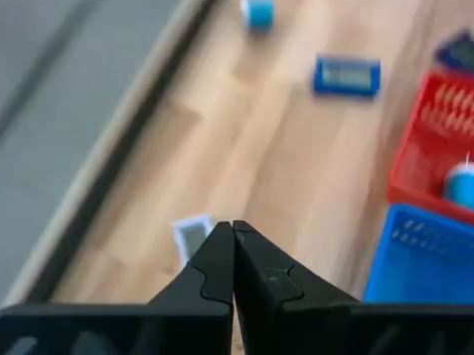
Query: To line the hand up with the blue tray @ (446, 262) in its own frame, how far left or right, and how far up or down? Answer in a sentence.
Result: To center the blue tray @ (446, 262) on the tool axis, the gripper moves 18.8 cm to the right and 10.0 cm down.
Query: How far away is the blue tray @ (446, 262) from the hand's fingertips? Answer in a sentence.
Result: The straight-line distance between the gripper tips and the blue tray @ (446, 262) is 24.8 cm.
